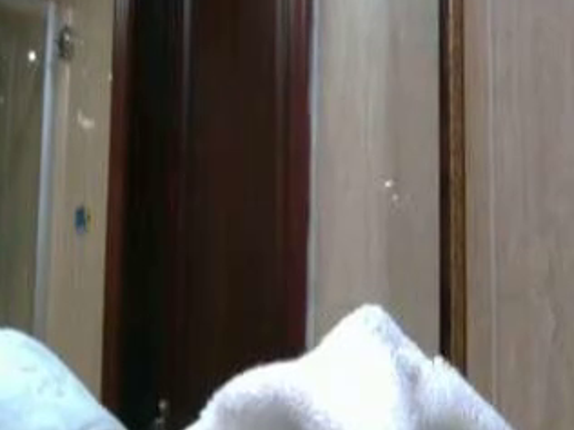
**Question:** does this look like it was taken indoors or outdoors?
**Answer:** it looks like it was taken indoors.

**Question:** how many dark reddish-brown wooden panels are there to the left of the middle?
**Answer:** there is one dark reddish-brown panel.

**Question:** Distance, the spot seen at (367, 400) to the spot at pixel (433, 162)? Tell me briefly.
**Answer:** About 74.6cm, straight-line.

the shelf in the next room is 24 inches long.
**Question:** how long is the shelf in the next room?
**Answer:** the shelf in the next room is 24 inches long.

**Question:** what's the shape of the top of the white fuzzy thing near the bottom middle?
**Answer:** a rounded peak

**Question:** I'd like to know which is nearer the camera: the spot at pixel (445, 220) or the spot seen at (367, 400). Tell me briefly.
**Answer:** Closer: the spot seen at (367, 400)

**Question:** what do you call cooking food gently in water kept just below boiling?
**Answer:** simmering

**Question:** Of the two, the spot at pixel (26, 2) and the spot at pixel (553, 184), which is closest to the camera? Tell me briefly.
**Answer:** The spot at pixel (553, 184).

